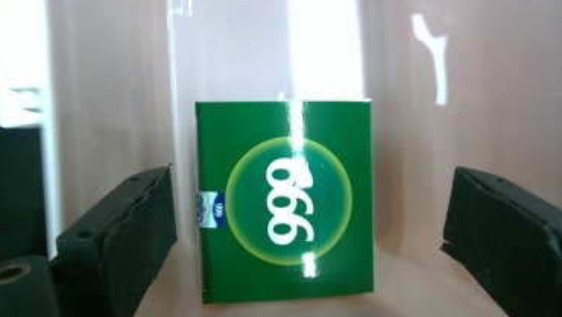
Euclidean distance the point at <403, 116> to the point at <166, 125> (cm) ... 15.0
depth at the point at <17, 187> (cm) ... 21.0
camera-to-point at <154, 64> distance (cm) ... 19.9
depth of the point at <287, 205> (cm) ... 13.4
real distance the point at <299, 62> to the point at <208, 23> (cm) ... 6.3
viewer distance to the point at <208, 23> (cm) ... 21.0
